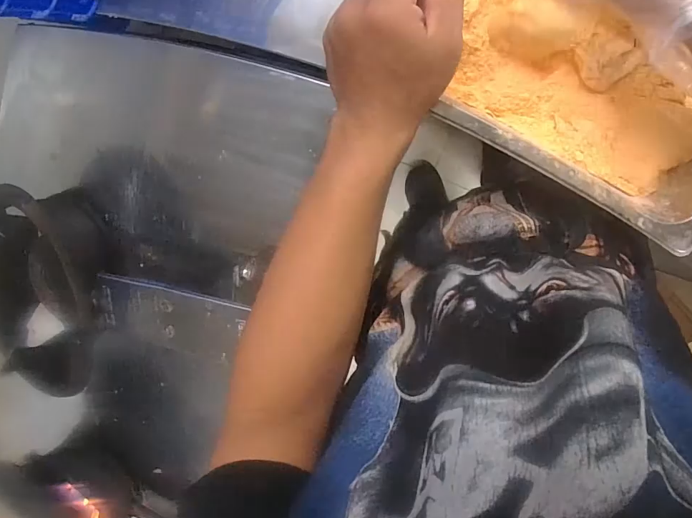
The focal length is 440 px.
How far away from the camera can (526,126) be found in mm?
387

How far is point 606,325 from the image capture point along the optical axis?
0.510 feet

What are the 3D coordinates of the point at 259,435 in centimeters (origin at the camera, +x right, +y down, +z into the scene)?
(-6.3, 11.6, 27.7)

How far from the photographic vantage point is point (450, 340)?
20.7 cm

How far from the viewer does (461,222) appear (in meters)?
0.366

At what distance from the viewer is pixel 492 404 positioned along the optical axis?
13.8cm

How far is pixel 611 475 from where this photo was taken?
0.081 m

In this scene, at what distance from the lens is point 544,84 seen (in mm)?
373

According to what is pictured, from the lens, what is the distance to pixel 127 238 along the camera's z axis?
0.583 m

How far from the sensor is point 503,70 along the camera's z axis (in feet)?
1.257
